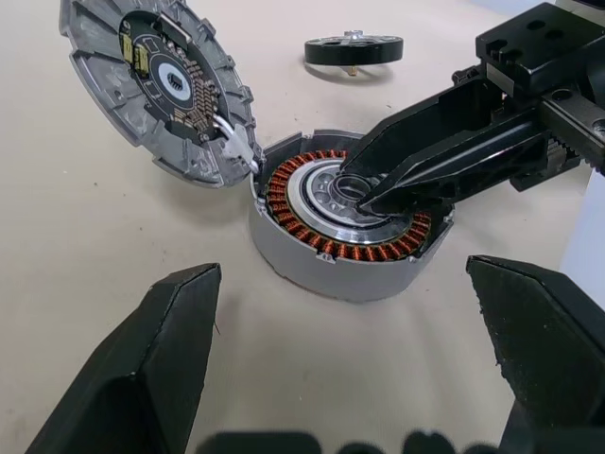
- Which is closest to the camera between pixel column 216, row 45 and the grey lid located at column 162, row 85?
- the grey lid located at column 162, row 85
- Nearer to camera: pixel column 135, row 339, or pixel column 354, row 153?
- pixel column 135, row 339
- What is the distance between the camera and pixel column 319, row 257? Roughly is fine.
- 119mm
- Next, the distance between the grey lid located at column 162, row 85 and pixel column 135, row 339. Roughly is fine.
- 84mm
